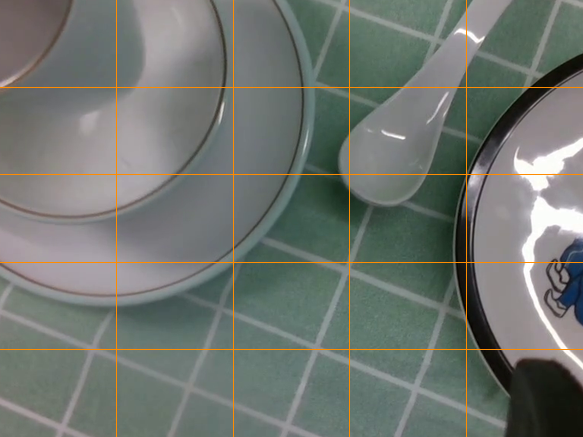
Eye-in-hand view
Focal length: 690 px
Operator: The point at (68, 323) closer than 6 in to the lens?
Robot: No
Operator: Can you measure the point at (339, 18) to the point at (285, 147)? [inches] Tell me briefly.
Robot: Best guess: 2.8 in.
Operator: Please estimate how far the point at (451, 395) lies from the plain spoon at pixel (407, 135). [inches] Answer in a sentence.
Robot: They're about 4.7 in apart.
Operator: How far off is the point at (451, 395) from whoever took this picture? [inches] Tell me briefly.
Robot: Approximately 12.1 in.
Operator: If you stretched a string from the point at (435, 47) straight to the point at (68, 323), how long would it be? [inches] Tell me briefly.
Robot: Just about 8.5 in.
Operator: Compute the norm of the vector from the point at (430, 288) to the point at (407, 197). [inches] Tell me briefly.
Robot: Somewhere around 1.8 in.
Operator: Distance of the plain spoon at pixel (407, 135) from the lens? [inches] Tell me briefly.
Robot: Roughly 12.3 in.
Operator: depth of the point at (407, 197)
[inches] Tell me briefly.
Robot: Looks like 12.0 in.
